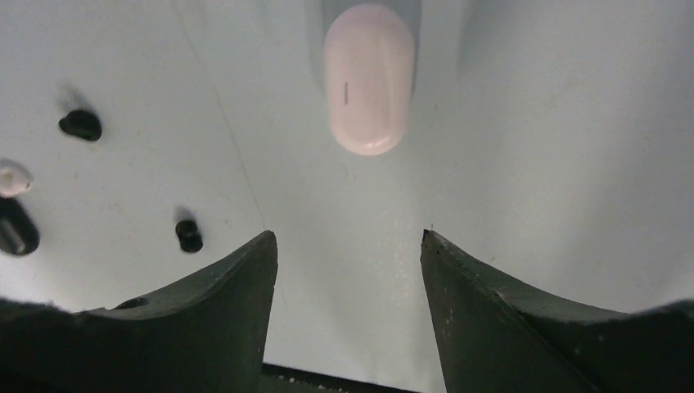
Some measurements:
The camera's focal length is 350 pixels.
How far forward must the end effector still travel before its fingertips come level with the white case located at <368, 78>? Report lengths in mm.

57 mm

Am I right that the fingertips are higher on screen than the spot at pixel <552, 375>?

yes

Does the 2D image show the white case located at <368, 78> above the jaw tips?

yes

